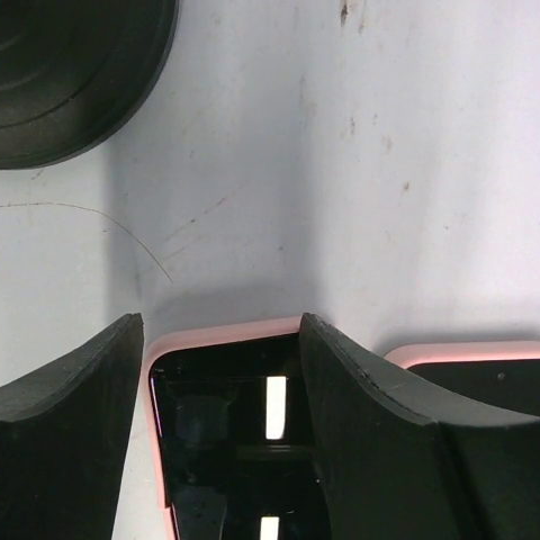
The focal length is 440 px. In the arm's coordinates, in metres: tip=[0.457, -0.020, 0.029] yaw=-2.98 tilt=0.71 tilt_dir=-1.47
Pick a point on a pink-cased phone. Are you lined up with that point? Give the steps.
Pink-cased phone: at (187, 340)
Spot straight below the gripper: (218, 313)
Error right in the image ≈ -0.011 m
Error up in the image ≈ -0.008 m
Image right, in the arm's axes = (cos(yaw), sin(yaw)) = (cos(-2.98), sin(-2.98)) = (-0.987, -0.161)
Image up, in the arm's axes = (-sin(yaw), cos(yaw)) = (0.161, -0.987)
Move = error right · image right + error up · image up = -0.011 · (-0.987, -0.161) + (-0.008) · (0.161, -0.987) = (0.010, 0.010) m
New position = tip + move = (0.457, -0.020) + (0.010, 0.010) = (0.467, -0.010) m
Length of the move = √(0.010² + 0.010²) = 0.014 m
Lined up (within 0.02 m)? 0.014 < 0.02, so yes
